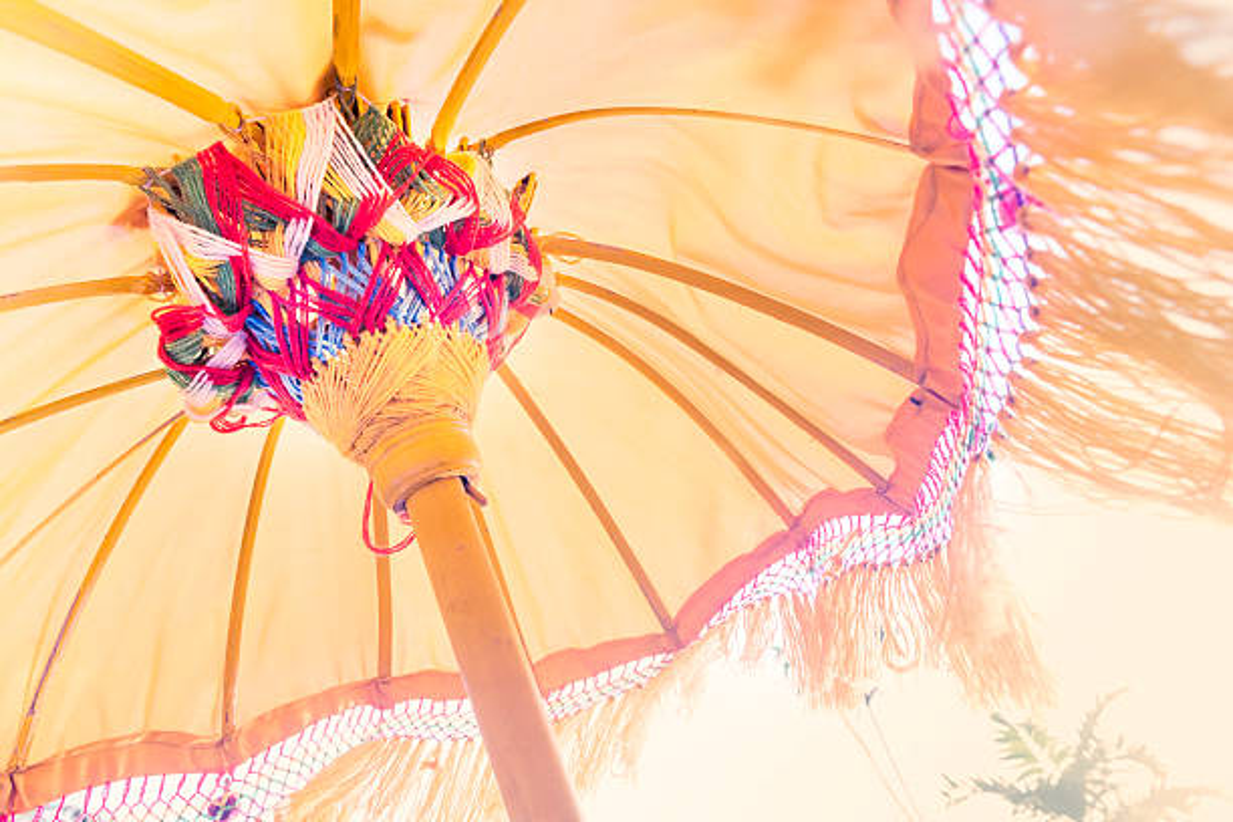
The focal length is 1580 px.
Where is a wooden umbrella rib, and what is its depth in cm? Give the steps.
Location: (686, 113)
Endpoints: (488, 138), (911, 150)
Size in the image = √((911 - 488)² + (150 - 138)²) = 423 px
Actual size ≈ 50.0 cm
Depth = focal length · actual size / size in the image = 1580 · 50.0 / 423 = 186.8 cm
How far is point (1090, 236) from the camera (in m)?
1.574
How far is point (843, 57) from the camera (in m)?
1.678
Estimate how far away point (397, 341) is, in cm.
176.9
